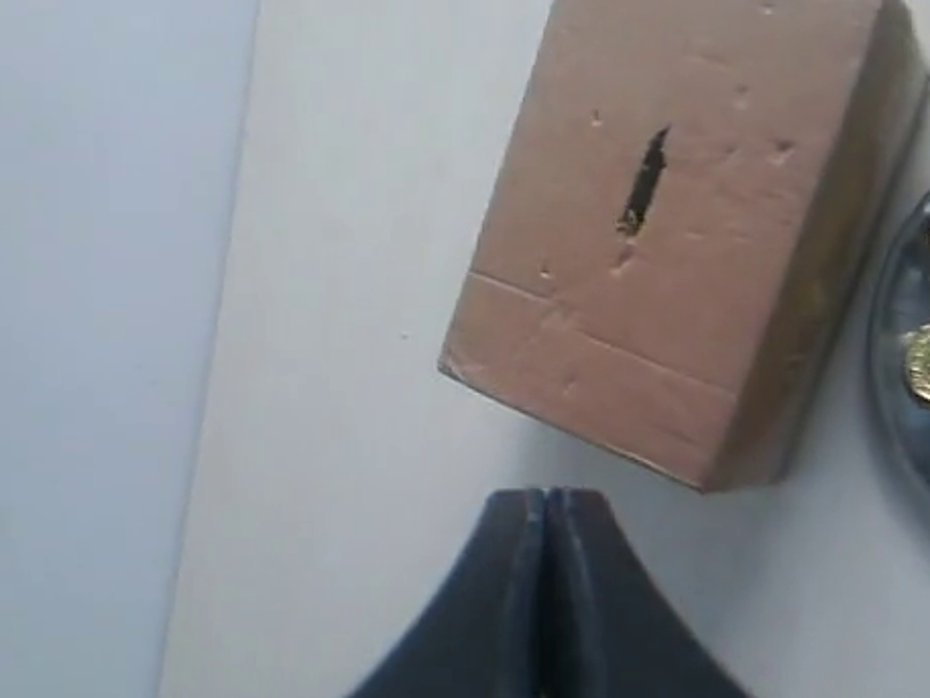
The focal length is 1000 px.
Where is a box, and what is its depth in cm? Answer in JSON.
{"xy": [715, 127], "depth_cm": 37.8}
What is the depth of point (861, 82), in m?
0.357
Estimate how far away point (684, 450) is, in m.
0.374
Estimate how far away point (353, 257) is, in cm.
60.0
